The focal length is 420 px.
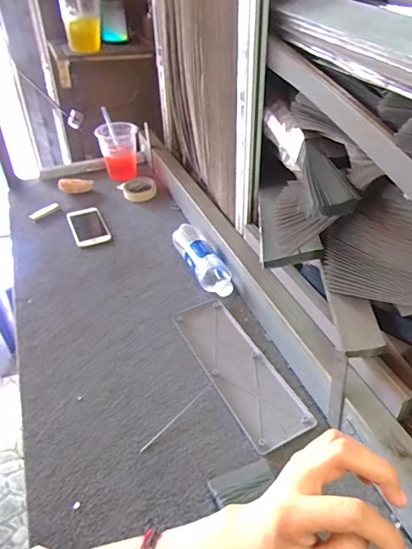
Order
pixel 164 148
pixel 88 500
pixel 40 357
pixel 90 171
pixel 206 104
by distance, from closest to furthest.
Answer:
pixel 88 500 → pixel 40 357 → pixel 206 104 → pixel 164 148 → pixel 90 171

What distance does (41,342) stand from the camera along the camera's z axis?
75.8 cm

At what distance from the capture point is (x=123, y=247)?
3.237 ft

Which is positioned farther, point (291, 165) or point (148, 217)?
point (148, 217)

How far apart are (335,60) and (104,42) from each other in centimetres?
93.4

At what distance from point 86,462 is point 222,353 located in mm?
266

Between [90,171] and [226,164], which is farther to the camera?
[90,171]

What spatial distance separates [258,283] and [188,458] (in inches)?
12.02

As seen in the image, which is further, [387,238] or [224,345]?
[224,345]

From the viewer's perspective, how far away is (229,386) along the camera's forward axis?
0.662 meters

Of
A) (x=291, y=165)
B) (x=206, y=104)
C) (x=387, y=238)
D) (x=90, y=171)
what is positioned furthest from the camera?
(x=90, y=171)

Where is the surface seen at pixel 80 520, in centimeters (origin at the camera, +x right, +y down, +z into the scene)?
(-15.5, 30.2, 52.3)

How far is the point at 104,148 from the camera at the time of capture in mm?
1279

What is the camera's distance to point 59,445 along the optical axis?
0.600m

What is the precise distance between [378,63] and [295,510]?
0.437 meters

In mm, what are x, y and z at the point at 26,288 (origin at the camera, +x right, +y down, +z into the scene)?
(-382, 29, 885)

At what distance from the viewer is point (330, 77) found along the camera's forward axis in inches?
21.32

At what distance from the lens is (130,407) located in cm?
64.6

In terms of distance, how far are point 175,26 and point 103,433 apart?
825 mm

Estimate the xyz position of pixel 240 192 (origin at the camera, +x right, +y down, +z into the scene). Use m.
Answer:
(0.068, -0.160, 0.804)

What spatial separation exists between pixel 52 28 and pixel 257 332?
1122 mm

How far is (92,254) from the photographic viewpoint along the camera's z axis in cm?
98.5

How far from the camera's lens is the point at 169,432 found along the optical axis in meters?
0.610
